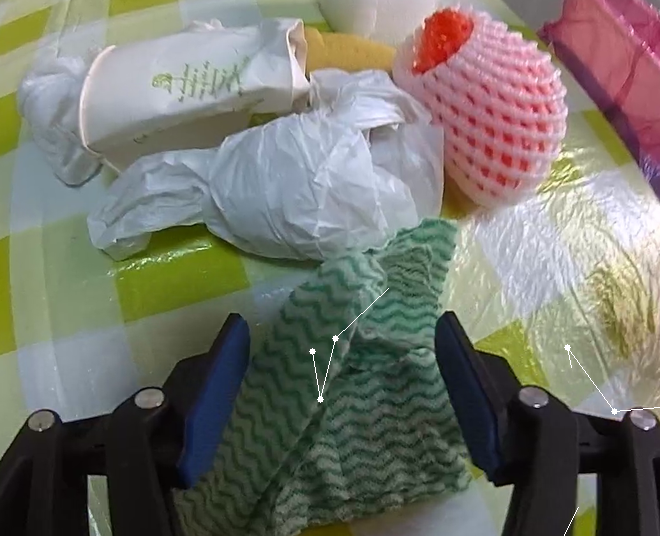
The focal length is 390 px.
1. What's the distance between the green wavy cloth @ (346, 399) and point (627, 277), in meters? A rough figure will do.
0.19 metres
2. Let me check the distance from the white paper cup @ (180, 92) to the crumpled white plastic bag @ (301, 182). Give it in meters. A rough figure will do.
0.06 metres
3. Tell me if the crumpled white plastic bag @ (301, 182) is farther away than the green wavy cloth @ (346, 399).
No
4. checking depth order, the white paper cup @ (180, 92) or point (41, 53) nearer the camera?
The white paper cup @ (180, 92)
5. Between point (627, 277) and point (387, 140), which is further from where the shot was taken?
Point (627, 277)
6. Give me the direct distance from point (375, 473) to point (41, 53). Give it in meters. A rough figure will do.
0.32 metres
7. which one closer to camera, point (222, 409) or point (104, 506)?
Point (222, 409)
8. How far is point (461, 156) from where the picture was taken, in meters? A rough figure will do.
0.16 metres
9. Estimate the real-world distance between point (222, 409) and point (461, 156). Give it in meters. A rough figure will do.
0.13 metres
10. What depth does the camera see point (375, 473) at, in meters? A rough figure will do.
0.14 metres
